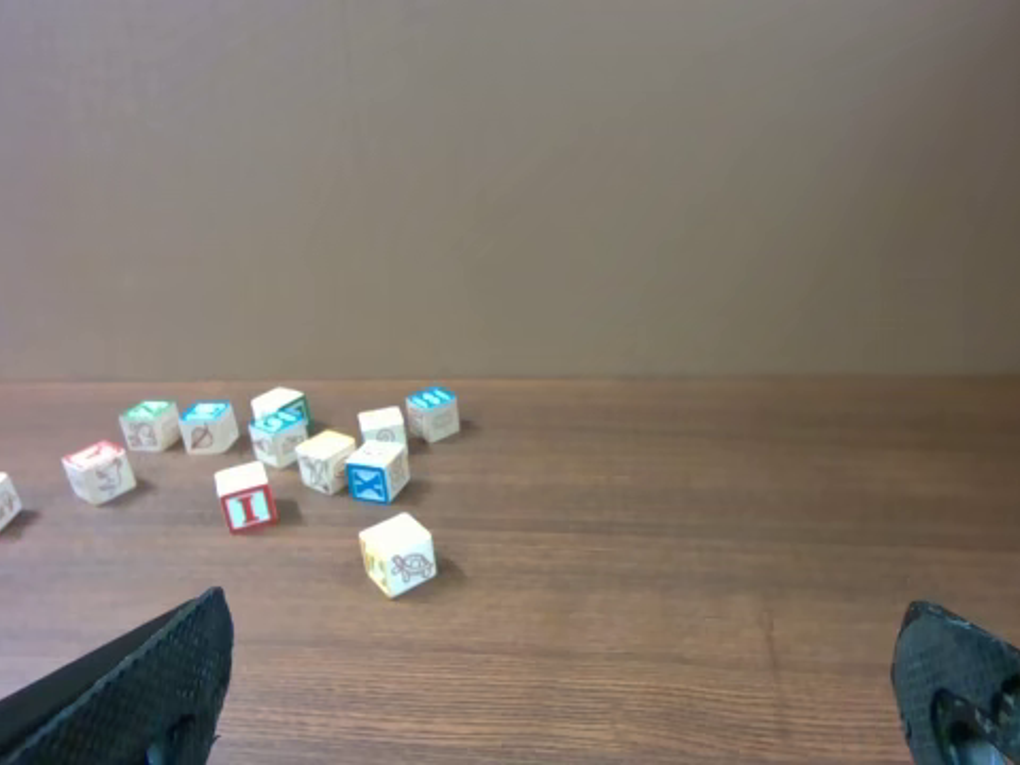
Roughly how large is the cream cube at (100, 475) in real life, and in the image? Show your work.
Actual span ≈ 4.0 cm
Endpoints: (88, 446), (111, 499)
Span in pixels = √((111 − 88)² + (499 − 446)²) = 58 px
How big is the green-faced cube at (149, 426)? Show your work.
Actual span ≈ 4.0 cm
Endpoints: (146, 400), (152, 451)
Span in pixels = √((152 − 146)² + (451 − 400)²) = 51 px
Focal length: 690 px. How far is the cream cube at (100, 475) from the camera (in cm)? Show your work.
Depth = focal length × actual span / span in pixels = 690 × 4.0 / 58 = 47.6 cm
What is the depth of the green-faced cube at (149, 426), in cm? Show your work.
Depth = focal length × actual span / span in pixels = 690 × 4.0 / 51 = 54.1 cm
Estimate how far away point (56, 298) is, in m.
0.643
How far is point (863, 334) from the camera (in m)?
0.617
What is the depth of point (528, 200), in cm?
58.4
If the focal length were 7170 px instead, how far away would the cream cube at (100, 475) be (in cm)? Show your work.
Depth = focal length × actual span / span in pixels = 7170 × 4.0 / 58 = 494.5 cm
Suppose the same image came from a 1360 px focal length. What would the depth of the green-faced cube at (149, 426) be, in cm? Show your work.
Depth = focal length × actual span / span in pixels = 1360 × 4.0 / 51 = 106.7 cm
